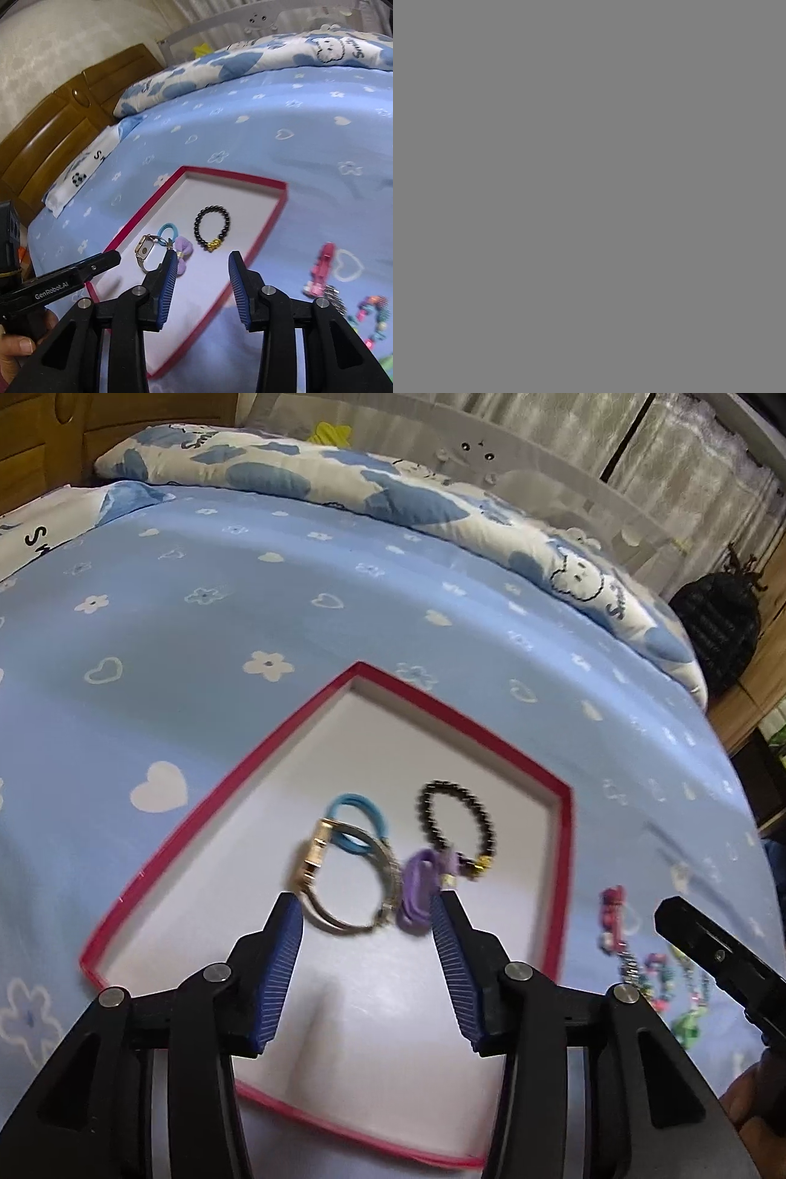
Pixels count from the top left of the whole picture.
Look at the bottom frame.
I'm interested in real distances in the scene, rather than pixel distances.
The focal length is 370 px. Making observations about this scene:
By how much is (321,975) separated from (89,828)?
0.156m

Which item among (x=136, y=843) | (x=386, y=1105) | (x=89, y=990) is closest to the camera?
(x=89, y=990)

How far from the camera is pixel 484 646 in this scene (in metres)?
0.451

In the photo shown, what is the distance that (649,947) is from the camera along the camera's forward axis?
0.255 meters

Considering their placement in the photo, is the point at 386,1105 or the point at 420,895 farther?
the point at 420,895

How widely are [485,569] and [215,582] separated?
603mm

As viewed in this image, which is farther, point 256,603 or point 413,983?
point 256,603

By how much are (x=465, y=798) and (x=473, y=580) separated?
0.547 metres

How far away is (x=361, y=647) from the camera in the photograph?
0.356 meters

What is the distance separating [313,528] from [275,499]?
0.238 m

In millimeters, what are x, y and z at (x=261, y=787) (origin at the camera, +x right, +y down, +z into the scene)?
(-81, 0, 220)

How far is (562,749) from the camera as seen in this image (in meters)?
0.374

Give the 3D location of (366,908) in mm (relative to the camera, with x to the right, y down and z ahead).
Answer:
(-14, 67, 197)

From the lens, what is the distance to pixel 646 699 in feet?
2.104

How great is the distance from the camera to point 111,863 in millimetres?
155

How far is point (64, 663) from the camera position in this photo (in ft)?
0.721

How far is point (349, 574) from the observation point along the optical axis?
0.459m
